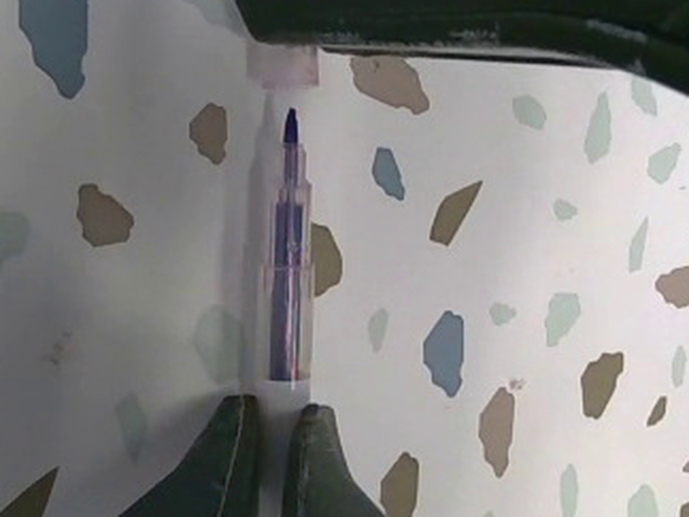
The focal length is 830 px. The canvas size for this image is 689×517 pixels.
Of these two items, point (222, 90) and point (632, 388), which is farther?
point (632, 388)

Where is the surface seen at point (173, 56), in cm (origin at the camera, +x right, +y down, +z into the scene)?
(-2.9, -3.4, 14.0)

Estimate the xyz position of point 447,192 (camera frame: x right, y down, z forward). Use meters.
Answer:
(0.022, -0.014, 0.180)

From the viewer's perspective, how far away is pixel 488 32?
0.298 ft

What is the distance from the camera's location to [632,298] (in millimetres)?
223

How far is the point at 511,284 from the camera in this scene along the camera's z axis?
0.194m

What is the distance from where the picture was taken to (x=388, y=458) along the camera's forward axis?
0.574ft

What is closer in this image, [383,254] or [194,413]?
[194,413]

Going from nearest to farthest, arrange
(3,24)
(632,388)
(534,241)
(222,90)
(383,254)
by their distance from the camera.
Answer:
(3,24) → (222,90) → (383,254) → (534,241) → (632,388)

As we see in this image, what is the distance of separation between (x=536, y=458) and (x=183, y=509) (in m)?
0.131

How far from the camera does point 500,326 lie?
19.3cm

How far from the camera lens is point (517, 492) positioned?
201 millimetres

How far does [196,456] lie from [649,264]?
0.509ft

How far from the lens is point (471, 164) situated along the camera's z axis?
0.602ft

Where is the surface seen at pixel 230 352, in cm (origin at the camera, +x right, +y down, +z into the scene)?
(-2.1, 1.7, 15.0)

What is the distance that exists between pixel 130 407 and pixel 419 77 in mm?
88

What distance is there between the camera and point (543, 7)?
88mm

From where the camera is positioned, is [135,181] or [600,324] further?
[600,324]

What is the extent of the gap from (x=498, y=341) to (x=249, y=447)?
9.0 centimetres

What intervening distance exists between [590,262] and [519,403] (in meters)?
0.041

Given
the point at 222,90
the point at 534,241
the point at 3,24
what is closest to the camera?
the point at 3,24

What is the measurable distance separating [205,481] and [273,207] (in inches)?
2.52

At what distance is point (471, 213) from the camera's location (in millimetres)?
185
